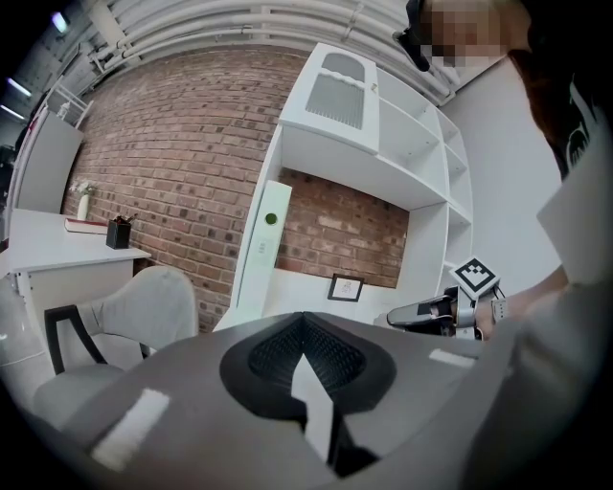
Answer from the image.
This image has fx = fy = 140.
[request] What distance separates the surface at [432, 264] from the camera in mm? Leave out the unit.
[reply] 482
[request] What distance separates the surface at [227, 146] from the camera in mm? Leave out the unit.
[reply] 589
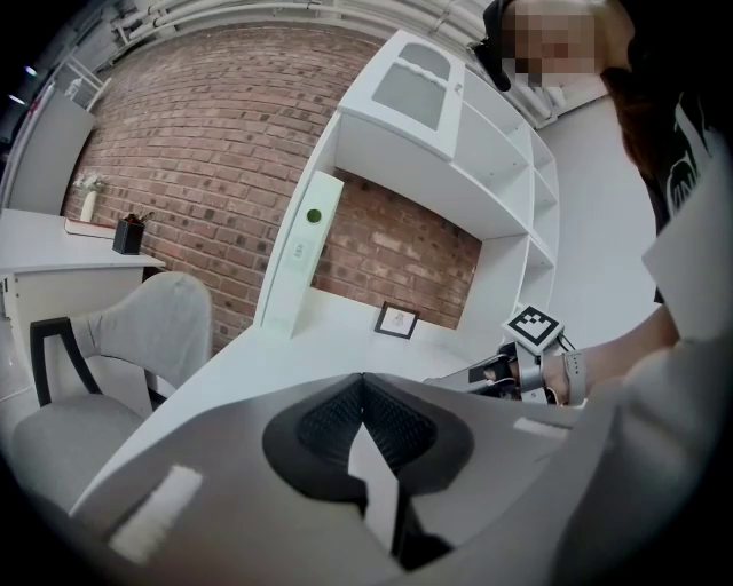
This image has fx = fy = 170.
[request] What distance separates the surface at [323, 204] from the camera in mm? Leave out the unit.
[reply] 291
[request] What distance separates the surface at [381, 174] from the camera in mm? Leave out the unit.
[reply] 502
